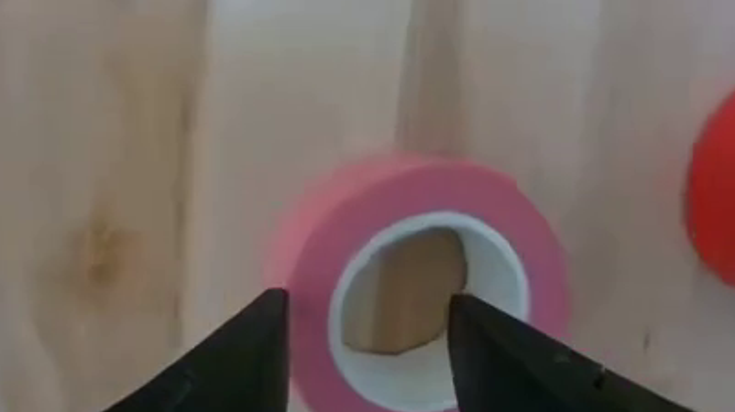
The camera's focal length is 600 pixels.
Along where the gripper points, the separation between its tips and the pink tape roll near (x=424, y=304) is 3.8 cm.
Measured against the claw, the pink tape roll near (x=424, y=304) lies right.
